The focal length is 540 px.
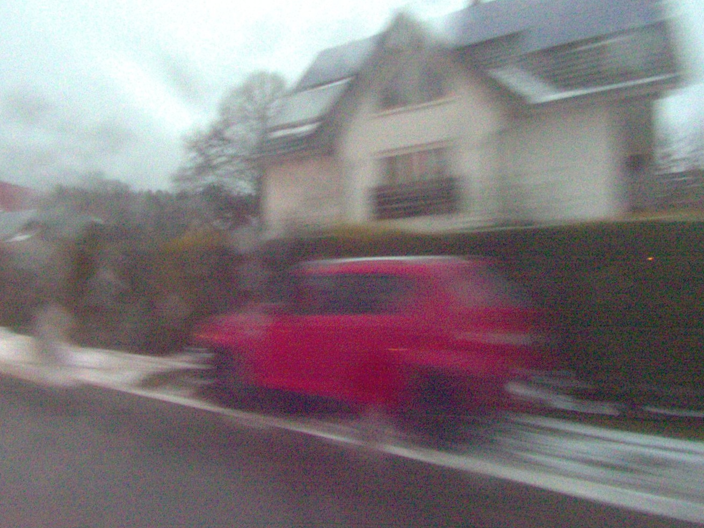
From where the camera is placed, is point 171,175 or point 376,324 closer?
point 376,324

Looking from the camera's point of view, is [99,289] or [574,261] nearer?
[574,261]

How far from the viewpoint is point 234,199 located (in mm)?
34889

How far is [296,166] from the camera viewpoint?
682 inches

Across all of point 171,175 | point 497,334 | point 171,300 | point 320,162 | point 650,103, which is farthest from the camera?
point 171,175

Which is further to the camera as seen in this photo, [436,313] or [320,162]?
[320,162]

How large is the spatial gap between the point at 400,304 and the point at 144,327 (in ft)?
20.1

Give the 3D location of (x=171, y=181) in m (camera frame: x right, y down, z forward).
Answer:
(-10.73, -4.73, 30.66)

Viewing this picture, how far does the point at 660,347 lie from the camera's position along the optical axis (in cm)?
548

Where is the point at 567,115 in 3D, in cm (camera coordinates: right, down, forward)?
(216, -147, 574)

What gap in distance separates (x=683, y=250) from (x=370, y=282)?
2946 mm

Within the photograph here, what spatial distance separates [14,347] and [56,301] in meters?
1.29

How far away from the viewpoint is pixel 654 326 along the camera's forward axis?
5.53 meters

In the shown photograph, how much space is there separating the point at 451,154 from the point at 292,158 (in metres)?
5.11

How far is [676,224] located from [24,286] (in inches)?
480

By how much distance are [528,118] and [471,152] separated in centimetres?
807

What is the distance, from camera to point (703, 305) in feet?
17.8

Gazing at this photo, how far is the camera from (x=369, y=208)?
1506cm

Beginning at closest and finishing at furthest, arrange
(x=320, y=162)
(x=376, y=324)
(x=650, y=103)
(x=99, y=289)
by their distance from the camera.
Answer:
(x=376, y=324) → (x=650, y=103) → (x=99, y=289) → (x=320, y=162)

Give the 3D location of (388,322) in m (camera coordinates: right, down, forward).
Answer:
(0.31, 0.49, 4.79)

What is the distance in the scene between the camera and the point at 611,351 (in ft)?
18.4

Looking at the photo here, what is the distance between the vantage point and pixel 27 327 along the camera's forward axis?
451 inches

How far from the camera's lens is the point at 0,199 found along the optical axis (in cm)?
3764
